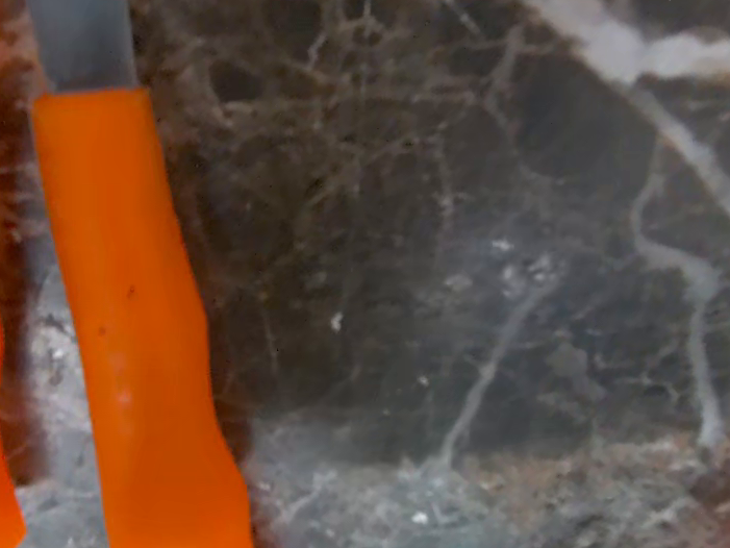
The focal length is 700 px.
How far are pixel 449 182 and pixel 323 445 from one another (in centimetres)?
4.5

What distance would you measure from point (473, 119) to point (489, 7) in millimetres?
14

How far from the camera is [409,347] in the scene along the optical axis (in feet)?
0.368

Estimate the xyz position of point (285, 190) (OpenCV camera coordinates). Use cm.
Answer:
(-1.2, -1.1, 9.9)

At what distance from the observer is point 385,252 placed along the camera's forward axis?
10.5 centimetres

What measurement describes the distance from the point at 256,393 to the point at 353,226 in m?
0.030

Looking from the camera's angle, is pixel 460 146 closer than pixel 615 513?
Yes

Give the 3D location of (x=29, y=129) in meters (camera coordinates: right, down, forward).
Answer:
(-0.047, -0.019, 0.090)

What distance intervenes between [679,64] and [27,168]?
0.294ft

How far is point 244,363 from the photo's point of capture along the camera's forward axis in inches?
4.30

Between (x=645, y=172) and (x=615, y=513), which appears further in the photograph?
(x=615, y=513)

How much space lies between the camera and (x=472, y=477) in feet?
0.405

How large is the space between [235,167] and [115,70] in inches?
0.83

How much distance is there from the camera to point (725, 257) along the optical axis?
0.373 feet

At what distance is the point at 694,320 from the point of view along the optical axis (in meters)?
0.117

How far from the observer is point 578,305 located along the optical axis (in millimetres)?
113

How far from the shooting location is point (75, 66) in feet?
0.272

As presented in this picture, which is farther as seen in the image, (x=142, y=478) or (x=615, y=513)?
(x=615, y=513)

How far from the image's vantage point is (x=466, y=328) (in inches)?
4.42

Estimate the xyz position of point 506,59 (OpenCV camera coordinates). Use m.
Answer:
(0.018, -0.027, 0.097)
